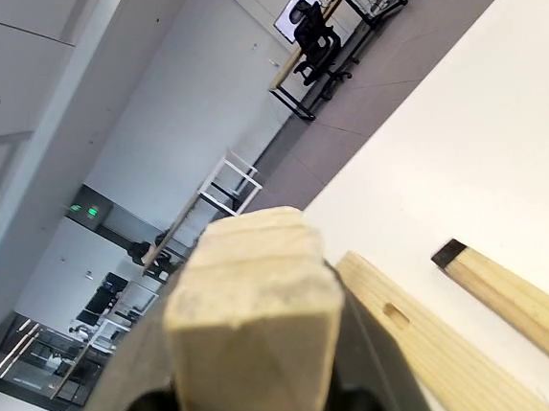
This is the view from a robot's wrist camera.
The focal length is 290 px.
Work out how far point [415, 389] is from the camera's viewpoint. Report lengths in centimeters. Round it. Depth: 6 centimeters.
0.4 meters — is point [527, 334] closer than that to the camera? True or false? True.
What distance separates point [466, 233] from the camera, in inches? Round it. Approximately 10 inches.
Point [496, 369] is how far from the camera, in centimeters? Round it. Around 16 centimeters.
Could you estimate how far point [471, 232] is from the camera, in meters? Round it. I'd say 0.24 meters.
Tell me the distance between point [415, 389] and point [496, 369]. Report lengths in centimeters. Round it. Around 15 centimeters.
